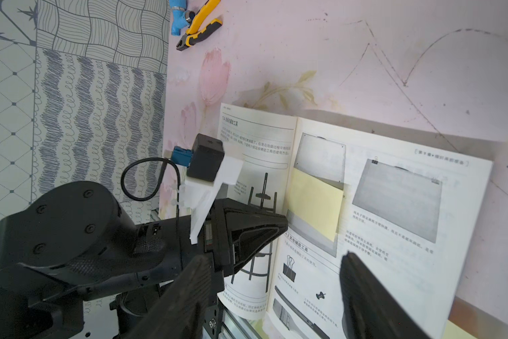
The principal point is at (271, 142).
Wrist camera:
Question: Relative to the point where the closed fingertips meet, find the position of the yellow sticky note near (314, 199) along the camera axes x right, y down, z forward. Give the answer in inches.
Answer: 1.9, 0.6, 6.5

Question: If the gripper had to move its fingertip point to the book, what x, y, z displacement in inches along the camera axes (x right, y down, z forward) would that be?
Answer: 4.0, 0.1, 4.7

